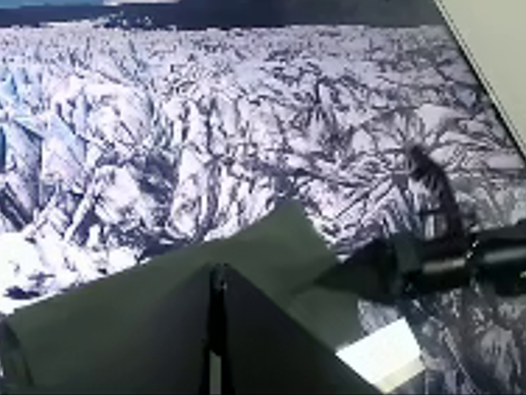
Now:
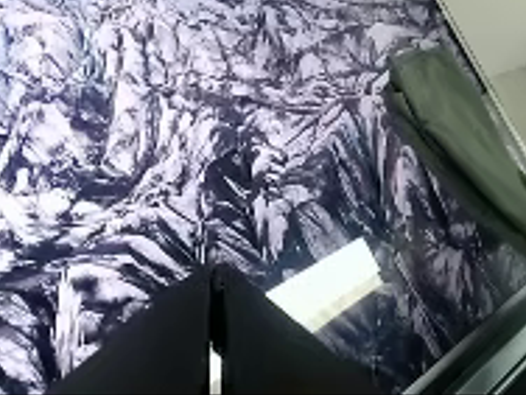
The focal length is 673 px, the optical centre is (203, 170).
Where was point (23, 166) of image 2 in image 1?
[96, 224]
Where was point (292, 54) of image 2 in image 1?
[344, 130]
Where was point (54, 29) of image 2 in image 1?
[128, 99]
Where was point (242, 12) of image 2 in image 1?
[298, 89]
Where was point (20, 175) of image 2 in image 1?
[93, 231]
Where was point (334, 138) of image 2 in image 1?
[384, 213]
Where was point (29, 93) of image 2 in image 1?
[103, 157]
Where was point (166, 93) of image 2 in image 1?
[226, 162]
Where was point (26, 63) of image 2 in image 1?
[102, 129]
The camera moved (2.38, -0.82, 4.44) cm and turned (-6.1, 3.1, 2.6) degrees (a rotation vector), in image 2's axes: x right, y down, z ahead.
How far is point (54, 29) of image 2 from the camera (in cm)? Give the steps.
Same point in image 1: (128, 99)
Lens distortion: small
Corrected for the turn = (128, 99) rotated by (6.1, -3.1, -2.6) degrees = (84, 29)
Disparity in x = 84 - 54 = 30 px
Pixels from centre = 84 - 203 = -119 px
Depth = (focal length * move right - pixels from centre * move ahead) / disparity = (673 * 2.38 - (-119) * 4.44) / 30 = (1601.74 - (-528.36)) / 30 = 2130.1 / 30 = 71.0 cm
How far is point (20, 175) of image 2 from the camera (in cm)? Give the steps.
Same point in image 1: (93, 231)
Lens distortion: small
Corrected for the turn = (93, 231) rotated by (6.1, -3.1, -2.6) degrees = (57, 165)
Disparity in x = 57 - 20 = 37 px
Pixels from centre = 57 - 203 = -146 px
Depth = (focal length * move right - pixels from centre * move ahead) / disparity = (673 * 2.38 - (-146) * 4.44) / 37 = (1601.74 - (-648.24)) / 37 = 2249.98 / 37 = 60.8 cm
